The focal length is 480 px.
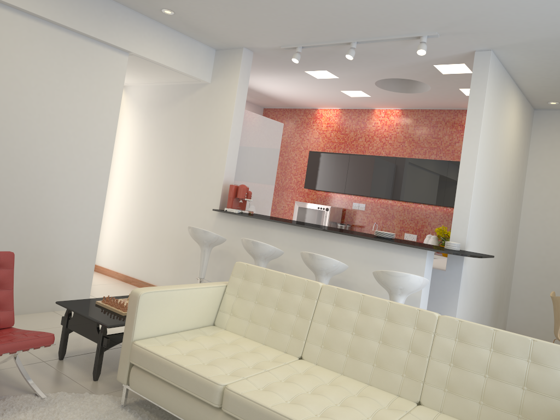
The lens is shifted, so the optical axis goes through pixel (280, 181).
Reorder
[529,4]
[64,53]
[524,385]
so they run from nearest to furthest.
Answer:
[524,385] → [529,4] → [64,53]

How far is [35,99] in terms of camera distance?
450 cm

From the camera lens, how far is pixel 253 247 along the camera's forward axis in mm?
4696

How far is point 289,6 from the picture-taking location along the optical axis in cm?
443

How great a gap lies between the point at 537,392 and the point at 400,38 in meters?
3.45

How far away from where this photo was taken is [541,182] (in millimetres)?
6567

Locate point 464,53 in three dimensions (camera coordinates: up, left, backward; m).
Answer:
(1.31, -1.89, -4.98)

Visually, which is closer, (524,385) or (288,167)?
(524,385)

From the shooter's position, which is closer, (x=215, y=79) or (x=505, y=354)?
(x=505, y=354)

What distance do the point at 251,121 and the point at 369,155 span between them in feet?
7.57

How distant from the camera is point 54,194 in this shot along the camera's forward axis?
15.5 ft

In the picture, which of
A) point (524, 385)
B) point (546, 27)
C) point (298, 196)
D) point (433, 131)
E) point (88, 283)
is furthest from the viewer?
point (298, 196)

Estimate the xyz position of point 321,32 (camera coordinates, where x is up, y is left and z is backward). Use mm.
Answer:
(1529, -424, -4972)

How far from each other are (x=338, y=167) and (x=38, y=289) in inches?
193

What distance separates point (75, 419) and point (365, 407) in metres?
1.66

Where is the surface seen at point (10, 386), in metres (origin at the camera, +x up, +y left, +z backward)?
(-1.32, 1.73, -3.10)

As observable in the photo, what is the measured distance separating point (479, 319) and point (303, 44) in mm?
3635

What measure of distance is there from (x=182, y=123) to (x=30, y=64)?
218cm

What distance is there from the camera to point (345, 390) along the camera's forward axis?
8.83ft

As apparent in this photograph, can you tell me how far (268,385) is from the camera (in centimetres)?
262

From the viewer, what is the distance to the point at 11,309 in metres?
3.26

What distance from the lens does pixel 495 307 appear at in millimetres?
5943

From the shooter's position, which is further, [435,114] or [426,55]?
[435,114]
